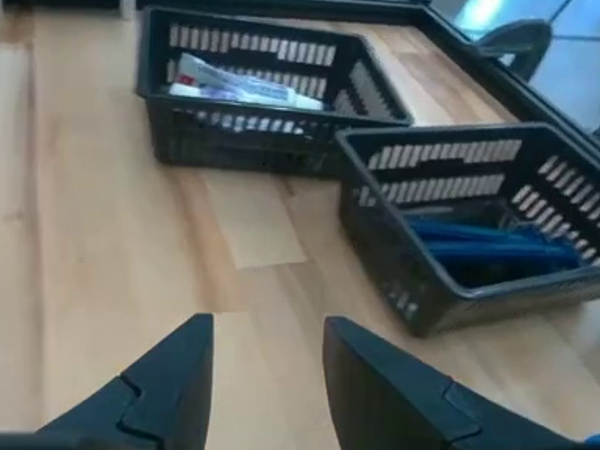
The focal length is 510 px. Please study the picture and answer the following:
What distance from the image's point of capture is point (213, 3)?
0.472 m

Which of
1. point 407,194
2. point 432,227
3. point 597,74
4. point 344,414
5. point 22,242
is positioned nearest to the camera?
point 344,414

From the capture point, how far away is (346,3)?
526 mm

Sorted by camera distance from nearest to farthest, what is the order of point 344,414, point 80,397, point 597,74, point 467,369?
point 344,414 < point 80,397 < point 467,369 < point 597,74

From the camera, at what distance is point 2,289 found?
207mm

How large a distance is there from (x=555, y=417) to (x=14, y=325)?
0.243 m

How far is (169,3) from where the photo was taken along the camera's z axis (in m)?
0.452

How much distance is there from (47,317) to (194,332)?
0.477 feet

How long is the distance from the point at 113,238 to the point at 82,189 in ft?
0.132

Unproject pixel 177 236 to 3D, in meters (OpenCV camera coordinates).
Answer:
(-0.064, 0.006, 0.259)

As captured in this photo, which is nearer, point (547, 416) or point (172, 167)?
point (547, 416)

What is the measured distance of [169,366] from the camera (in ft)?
0.245

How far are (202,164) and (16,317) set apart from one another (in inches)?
5.52

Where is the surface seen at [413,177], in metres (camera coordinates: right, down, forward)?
(0.065, -0.028, 0.310)

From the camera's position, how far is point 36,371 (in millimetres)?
186

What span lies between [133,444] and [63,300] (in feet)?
0.598

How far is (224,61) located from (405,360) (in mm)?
313

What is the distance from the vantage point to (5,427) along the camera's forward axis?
0.168m

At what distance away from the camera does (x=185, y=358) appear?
0.258 feet

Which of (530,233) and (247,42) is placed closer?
(530,233)

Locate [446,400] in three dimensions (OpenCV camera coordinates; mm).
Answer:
(19, 24, 71)

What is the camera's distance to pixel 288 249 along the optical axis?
0.274 metres
